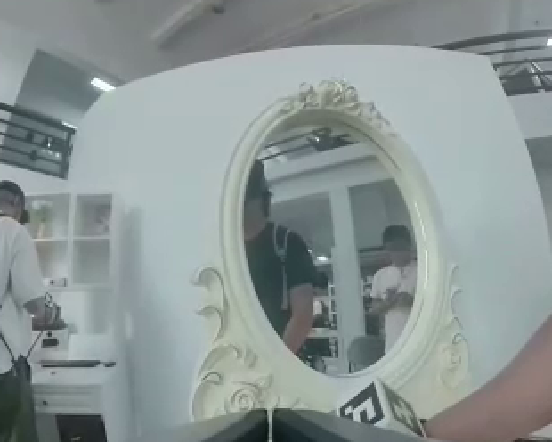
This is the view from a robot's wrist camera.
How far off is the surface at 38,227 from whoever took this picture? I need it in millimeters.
Around 1457 mm.
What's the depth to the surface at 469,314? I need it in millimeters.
I'd estimate 719 mm.
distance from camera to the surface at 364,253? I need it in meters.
About 0.635 m from the camera.
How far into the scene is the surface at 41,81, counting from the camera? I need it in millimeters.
2979 mm.
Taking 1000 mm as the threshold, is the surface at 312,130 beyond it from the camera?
Nope
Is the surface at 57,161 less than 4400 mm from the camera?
Yep
